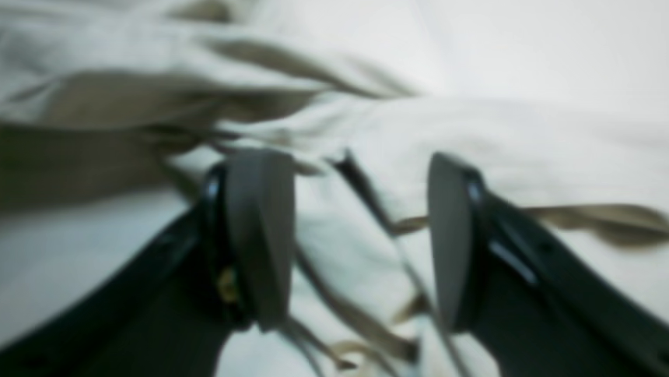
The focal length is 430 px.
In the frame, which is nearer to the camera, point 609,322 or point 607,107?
point 609,322

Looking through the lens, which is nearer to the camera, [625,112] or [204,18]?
[625,112]

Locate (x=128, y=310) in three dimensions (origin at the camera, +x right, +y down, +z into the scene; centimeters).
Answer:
(-3.2, 1.9, 6.7)

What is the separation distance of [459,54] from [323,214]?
147 millimetres

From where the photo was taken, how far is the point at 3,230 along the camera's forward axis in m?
0.32

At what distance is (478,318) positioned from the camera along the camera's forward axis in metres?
0.09

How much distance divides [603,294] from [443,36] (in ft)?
0.84

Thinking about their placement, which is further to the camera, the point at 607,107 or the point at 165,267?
the point at 607,107

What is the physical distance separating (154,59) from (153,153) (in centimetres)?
7.2

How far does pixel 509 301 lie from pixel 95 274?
0.28 meters

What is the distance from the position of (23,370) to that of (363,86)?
0.20 meters

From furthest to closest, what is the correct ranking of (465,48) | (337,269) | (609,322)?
(465,48), (337,269), (609,322)

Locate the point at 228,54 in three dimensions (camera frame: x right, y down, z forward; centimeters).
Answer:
(-5.8, -7.3, 24.5)

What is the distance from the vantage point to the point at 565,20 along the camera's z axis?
0.27 m

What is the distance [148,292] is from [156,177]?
0.24 metres

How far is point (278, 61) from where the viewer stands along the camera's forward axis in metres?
0.24

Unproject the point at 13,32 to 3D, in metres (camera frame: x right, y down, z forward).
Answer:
(-0.183, -0.089, 0.259)

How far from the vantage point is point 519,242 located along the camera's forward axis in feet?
0.26

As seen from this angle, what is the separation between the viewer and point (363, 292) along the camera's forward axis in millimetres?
197

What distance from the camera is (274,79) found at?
240 millimetres

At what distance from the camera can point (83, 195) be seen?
307 mm

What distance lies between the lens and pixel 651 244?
187mm

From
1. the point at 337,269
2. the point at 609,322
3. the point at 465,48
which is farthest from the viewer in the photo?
the point at 465,48
